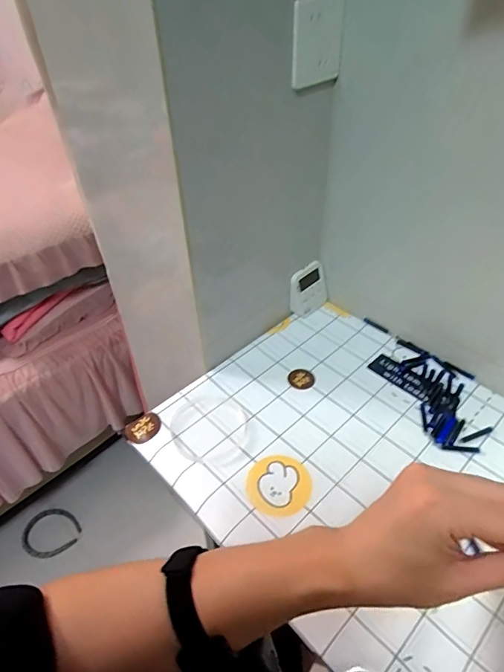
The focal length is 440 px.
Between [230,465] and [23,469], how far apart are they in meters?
0.79

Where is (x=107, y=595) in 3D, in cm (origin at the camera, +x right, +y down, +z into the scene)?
(-10.5, 18.9, 31.9)

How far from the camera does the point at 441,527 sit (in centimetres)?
26.1

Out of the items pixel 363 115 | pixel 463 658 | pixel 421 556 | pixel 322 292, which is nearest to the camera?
pixel 421 556

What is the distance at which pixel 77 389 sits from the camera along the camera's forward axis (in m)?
1.11

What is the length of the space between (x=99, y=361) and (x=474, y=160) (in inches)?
36.10

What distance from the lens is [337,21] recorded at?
0.54m

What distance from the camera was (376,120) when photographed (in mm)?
626

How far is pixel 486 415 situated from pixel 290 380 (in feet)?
0.90

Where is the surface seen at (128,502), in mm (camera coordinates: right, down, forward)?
(-381, 512, 1349)

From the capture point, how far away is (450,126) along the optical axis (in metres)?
0.59

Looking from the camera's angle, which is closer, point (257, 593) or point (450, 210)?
point (257, 593)

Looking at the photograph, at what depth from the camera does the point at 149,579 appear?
32.1 cm

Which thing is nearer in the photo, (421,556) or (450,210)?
(421,556)

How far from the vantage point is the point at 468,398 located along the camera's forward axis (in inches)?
24.54

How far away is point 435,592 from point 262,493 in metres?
0.28

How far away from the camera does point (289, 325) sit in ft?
2.46

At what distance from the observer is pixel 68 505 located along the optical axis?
4.322 ft

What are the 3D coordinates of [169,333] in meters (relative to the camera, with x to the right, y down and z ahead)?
(-0.229, -0.007, 1.221)

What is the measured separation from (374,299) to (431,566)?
1.784 ft

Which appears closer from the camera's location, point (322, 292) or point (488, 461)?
point (488, 461)

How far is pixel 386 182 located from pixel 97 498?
120.6 cm

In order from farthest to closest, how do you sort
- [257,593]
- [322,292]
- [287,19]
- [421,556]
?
1. [322,292]
2. [287,19]
3. [257,593]
4. [421,556]
